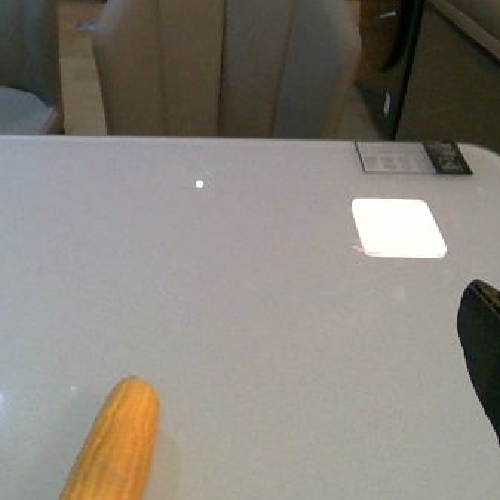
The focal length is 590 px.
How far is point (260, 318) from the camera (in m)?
0.552
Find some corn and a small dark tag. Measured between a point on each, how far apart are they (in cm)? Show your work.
Corn: at (110, 450), depth: about 37.2 cm
Small dark tag: at (411, 158), depth: about 78.5 cm
Gap in the image plane: about 40.9 cm
Depth gap = 78.5 - 37.2 = 41.3 cm
Distance = sqrt(gap in the image plane^2 + depth gap^2) = sqrt(40.9^2 + 41.3^2) = 58.1 cm
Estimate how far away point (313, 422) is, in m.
0.457
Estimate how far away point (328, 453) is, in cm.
43.5
